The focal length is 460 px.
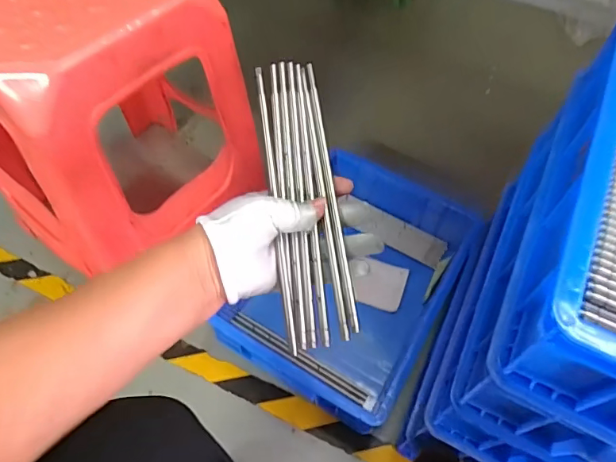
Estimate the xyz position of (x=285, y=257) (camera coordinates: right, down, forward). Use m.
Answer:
(-0.019, 0.022, 0.381)

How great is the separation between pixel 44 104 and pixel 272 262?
28.7cm

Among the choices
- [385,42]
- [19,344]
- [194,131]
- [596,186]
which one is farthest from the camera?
[385,42]

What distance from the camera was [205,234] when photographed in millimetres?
340

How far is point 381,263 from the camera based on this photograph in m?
0.842

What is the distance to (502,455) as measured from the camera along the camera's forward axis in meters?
0.492

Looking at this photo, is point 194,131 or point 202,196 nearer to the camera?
point 202,196

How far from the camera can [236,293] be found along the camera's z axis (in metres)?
0.354

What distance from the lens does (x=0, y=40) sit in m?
0.482

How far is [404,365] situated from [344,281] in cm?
34.8

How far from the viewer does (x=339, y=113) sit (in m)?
1.465

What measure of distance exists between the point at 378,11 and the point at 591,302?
3.924 feet

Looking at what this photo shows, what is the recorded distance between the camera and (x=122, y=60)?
0.502 m

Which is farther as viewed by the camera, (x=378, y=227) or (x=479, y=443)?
(x=378, y=227)

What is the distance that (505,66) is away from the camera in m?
1.117

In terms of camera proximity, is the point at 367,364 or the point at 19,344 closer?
the point at 19,344

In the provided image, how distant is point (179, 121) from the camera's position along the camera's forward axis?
1033 mm

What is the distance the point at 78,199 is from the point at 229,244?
29.2 cm

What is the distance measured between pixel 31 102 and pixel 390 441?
25.29 inches

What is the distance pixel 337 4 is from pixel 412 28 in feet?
0.773

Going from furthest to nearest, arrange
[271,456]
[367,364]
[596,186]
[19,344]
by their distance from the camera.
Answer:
[367,364] → [271,456] → [596,186] → [19,344]

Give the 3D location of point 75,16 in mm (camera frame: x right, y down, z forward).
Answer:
(-261, -242, 519)

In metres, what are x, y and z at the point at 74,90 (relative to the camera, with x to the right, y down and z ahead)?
(-0.240, -0.145, 0.473)
